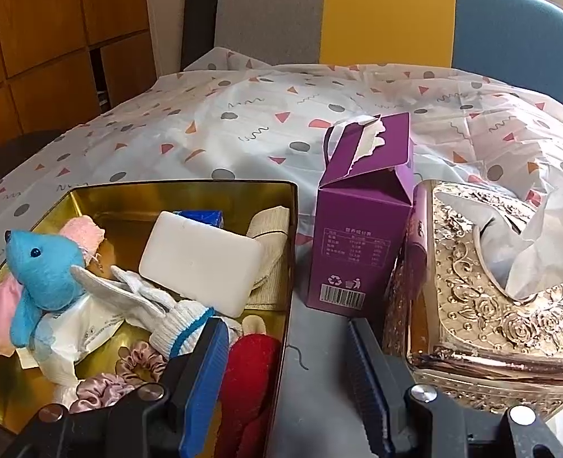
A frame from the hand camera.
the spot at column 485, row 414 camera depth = 66 mm
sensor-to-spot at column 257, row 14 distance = 938 mm
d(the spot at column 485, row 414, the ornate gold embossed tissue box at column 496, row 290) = 111 mm
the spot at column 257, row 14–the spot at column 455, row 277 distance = 1057 mm
